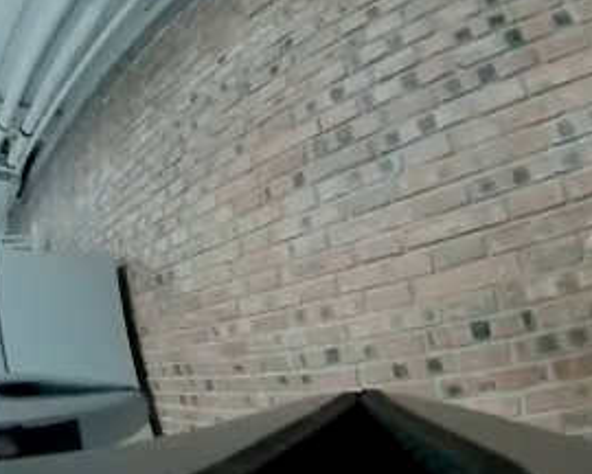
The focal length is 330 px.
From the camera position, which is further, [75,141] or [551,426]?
[75,141]

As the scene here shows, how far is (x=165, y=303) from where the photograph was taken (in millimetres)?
1279

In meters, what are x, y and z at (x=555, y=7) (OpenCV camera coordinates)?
(0.546, -0.510, 0.487)

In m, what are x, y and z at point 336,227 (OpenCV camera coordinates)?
(0.101, -0.025, 0.826)

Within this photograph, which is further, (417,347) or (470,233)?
(417,347)

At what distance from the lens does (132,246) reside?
56.44 inches

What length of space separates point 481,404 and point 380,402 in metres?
0.709

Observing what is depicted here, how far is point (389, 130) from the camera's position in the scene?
29.06 inches

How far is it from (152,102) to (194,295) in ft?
2.812

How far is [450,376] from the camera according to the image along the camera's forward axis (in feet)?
2.150

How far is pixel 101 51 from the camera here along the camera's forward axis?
1.627 m

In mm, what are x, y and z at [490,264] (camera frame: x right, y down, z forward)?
(399, 60, 607)

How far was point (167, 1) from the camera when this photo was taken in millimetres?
1383

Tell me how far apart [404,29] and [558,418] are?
3.198 ft

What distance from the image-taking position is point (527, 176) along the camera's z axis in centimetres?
55.7

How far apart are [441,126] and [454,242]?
0.263 metres

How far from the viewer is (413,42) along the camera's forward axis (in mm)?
694

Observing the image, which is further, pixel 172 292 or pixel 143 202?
pixel 143 202

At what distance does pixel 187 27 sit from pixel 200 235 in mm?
886

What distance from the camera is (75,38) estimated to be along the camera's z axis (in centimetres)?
138.2

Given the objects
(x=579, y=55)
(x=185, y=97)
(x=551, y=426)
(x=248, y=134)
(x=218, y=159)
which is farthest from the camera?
(x=185, y=97)

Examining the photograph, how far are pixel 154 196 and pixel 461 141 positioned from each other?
45.48 inches

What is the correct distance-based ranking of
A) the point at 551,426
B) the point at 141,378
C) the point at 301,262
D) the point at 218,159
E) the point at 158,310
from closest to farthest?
the point at 551,426, the point at 301,262, the point at 218,159, the point at 158,310, the point at 141,378
